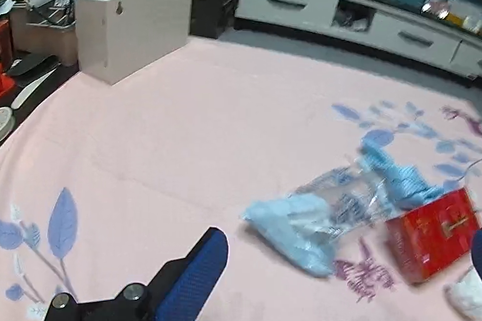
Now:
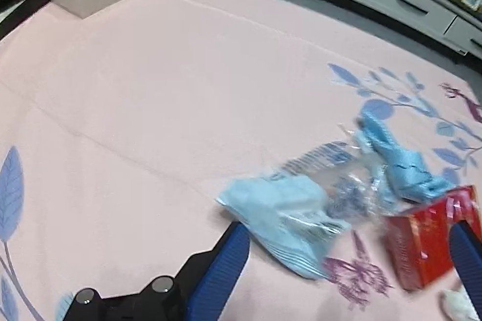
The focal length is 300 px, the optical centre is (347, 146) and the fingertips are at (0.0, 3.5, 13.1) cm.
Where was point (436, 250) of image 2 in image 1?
[433, 246]
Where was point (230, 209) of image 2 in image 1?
[252, 223]
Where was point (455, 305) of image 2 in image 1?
[460, 294]
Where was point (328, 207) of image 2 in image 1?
[334, 217]
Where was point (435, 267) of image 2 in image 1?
[434, 262]
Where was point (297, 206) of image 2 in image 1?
[305, 215]
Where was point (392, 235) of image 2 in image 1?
[393, 237]
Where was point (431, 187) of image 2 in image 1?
[428, 195]
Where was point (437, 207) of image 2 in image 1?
[429, 208]
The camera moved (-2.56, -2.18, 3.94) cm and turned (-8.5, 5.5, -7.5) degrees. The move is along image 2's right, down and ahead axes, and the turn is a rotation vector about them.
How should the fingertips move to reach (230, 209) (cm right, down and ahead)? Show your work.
In image 1: (252, 223)
Lens distortion: small
Without the rotation = (252, 223) rotated by (8.5, -5.5, 7.5) degrees = (215, 164)
Disparity in y = 164 - 209 = -45 px
Pixels from centre = 164 - 146 = 18 px
Depth = (focal length × move down - pixels from centre × move ahead) / disparity = (300 × (-2.18) - 18 × 3.94) / (-45) = (-654 - 70.92) / (-45) = -724.92 / (-45) = 16.1 cm
Right of the camera ≈ -6.8 cm
Down from the camera ≈ 3.6 cm
Offset = (right, down, depth) - fingertips = (-6.8, 3.6, 16.1) - (0.0, 3.5, 13.1) = (-6.8, 0.1, 3.0) cm
Between the fingers? no
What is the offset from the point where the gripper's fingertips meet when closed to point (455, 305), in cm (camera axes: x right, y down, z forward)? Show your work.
In image 1: (460, 294)
Lens distortion: large, but it mostly cancels out here
Without the rotation = (460, 294) rotated by (8.5, -5.5, 7.5) degrees = (407, 249)
Disparity in y = 249 - 305 = -56 px
Pixels from centre = 249 - 146 = 103 px
Depth = (focal length × move down - pixels from centre × move ahead) / disparity = (300 × (-2.18) - 103 × 3.94) / (-56) = (-654 - 405.82) / (-56) = -1059.82 / (-56) = 18.9 cm
Right of the camera ≈ 8.0 cm
Down from the camera ≈ 11.8 cm
Offset = (right, down, depth) - fingertips = (8.0, 11.8, 18.9) - (0.0, 3.5, 13.1) = (8.0, 8.3, 5.8) cm
Between the fingers? no
